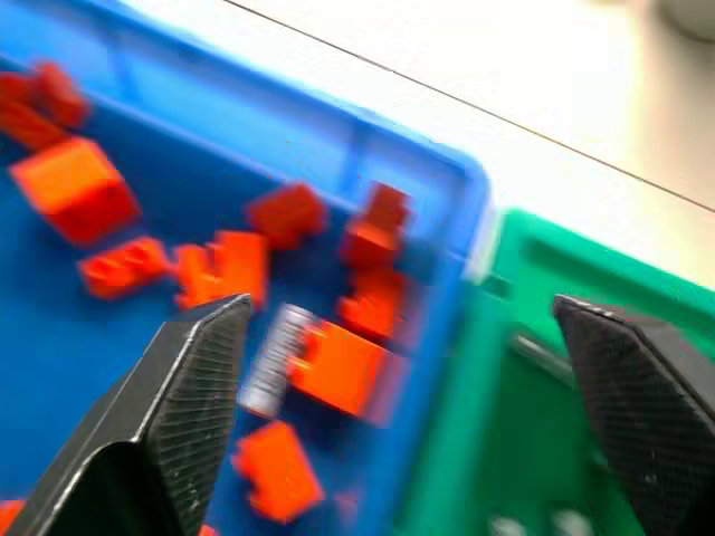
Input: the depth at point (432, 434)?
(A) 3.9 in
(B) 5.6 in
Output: (B)
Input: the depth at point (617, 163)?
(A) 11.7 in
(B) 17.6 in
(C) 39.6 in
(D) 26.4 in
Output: (A)
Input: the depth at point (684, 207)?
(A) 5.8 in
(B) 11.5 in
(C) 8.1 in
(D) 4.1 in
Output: (B)
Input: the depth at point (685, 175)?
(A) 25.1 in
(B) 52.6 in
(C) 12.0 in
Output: (C)
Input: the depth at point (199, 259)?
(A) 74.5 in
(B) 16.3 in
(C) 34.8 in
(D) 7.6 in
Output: (D)
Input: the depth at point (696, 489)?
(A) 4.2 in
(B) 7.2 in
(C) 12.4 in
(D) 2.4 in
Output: (D)
